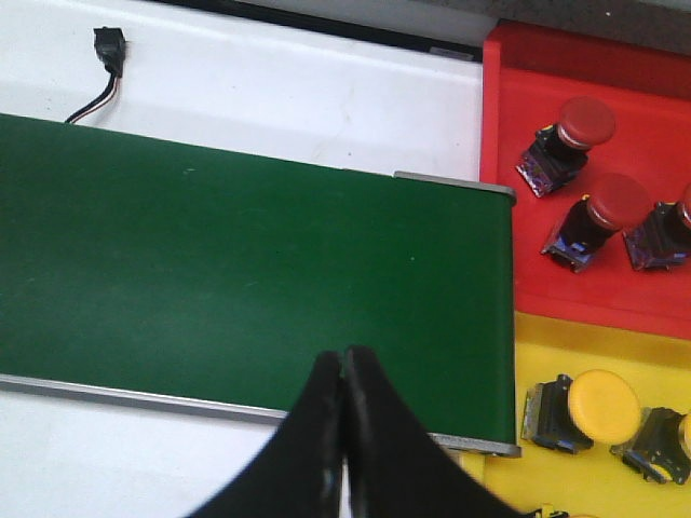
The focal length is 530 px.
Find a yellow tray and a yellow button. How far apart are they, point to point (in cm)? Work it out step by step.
Yellow tray: pixel (588, 482), depth ~ 33.5 cm
Yellow button: pixel (603, 404), depth ~ 27.9 cm
Gap in the image plane ~ 6.8 cm
Depth gap = 33.5 - 27.9 = 5.6 cm
Total distance = sqrt(gap in the image plane**2 + depth gap**2) = sqrt(6.8**2 + 5.6**2) = 8.8 cm
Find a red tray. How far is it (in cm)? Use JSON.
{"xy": [538, 67], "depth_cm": 46.2}
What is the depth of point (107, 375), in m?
0.268
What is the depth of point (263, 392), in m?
0.273
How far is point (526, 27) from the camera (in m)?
0.427
